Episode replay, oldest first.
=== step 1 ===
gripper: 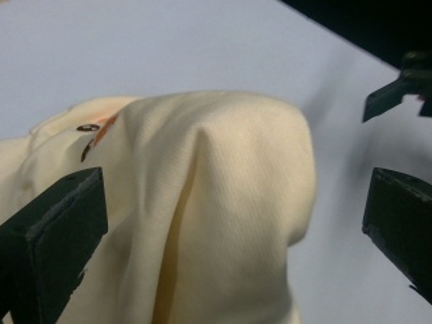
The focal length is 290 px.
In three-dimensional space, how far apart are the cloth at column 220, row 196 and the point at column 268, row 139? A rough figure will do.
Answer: 1 inch
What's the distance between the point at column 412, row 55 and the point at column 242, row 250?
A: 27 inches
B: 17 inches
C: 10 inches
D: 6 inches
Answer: C
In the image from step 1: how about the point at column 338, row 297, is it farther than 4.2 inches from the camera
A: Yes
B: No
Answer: A
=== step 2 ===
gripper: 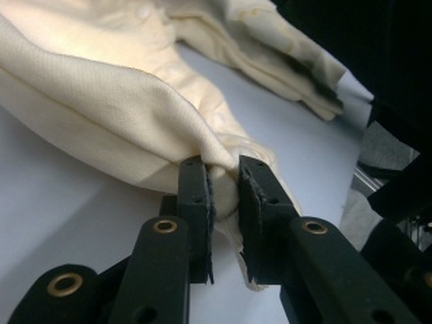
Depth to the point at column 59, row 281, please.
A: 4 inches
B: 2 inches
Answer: B
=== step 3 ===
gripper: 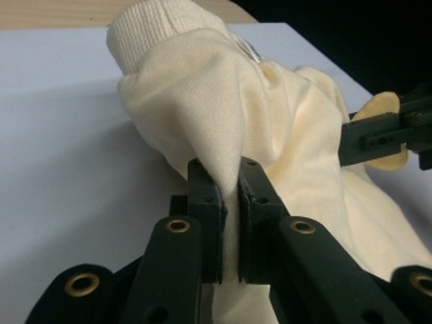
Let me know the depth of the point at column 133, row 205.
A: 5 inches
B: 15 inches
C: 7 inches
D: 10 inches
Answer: A
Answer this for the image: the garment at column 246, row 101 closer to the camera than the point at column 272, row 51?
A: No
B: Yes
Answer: B
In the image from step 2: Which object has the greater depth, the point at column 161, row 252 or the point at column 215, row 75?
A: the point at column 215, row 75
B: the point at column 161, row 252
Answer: A
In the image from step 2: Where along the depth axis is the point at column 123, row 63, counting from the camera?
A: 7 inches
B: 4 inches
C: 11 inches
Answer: A
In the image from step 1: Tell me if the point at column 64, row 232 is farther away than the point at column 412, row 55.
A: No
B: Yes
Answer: A
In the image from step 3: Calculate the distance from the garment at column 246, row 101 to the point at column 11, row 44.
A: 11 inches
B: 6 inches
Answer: B
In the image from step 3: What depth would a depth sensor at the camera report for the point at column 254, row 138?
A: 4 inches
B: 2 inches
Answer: A
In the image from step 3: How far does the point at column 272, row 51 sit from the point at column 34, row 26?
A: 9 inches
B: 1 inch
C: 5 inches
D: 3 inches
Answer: A
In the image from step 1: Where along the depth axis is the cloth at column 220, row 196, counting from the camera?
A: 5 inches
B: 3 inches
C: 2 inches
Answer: B
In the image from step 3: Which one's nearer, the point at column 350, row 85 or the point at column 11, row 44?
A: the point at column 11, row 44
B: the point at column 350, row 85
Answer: A
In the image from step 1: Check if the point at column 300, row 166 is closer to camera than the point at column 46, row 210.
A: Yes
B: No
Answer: B
